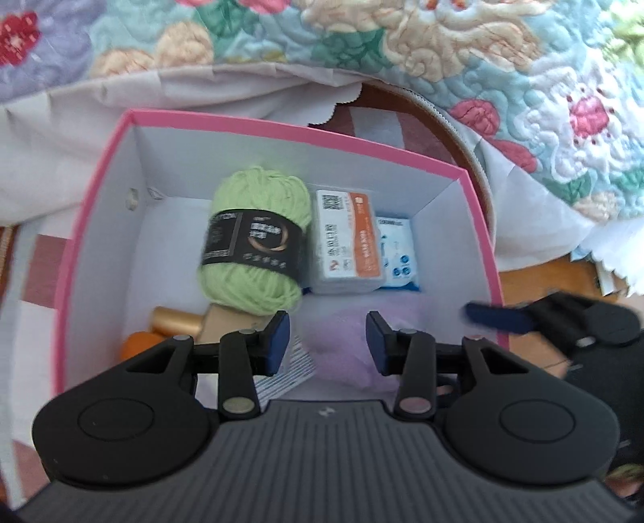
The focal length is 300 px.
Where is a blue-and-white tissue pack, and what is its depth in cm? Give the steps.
Pixel: (397, 252)
Endpoints: (394, 217), (400, 289)
Span in pixels = √((400 - 394)² + (289 - 217)²) = 72 px
Real span ≈ 7.1 cm
Distance = focal length × real span / span in pixels = 300 × 7.1 / 72 = 29.6 cm
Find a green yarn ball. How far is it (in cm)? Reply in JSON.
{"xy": [258, 250], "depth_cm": 18.7}
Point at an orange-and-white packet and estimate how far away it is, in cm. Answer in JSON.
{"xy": [348, 241], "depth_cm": 23.6}
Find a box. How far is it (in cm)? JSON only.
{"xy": [282, 129], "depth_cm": 19.2}
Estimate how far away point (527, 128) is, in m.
0.190
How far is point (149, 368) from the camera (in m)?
0.075
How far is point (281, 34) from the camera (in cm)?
17.8
